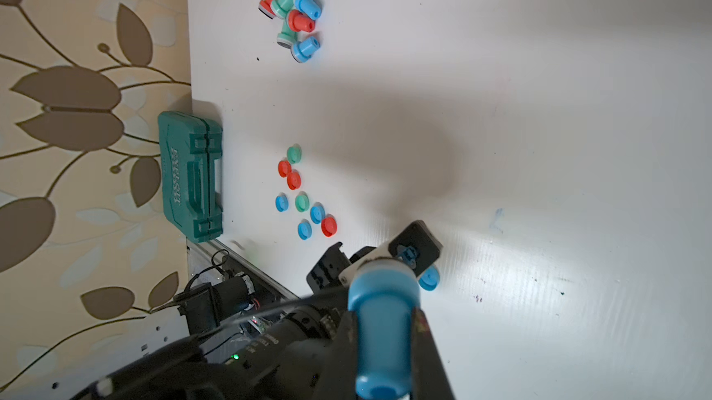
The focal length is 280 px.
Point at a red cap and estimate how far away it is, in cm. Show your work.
Pixel: (299, 22)
Edges: (287, 15), (312, 31)
Size in the image = √((312 − 287)² + (31 − 15)²) = 30 px
Real size ≈ 4.1 cm
Depth = focal length × real size / size in the image = 280 × 4.1 / 30 = 38.3 cm
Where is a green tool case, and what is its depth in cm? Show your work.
Pixel: (190, 136)
Edges: (189, 114), (190, 239)
Size in the image = √((190 − 189)² + (239 − 114)²) = 125 px
Real size ≈ 24.5 cm
Depth = focal length × real size / size in the image = 280 × 24.5 / 125 = 54.9 cm
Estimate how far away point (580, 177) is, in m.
0.226
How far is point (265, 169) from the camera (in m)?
0.485
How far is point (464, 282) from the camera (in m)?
0.294
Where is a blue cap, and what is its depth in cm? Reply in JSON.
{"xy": [389, 341], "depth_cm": 7.9}
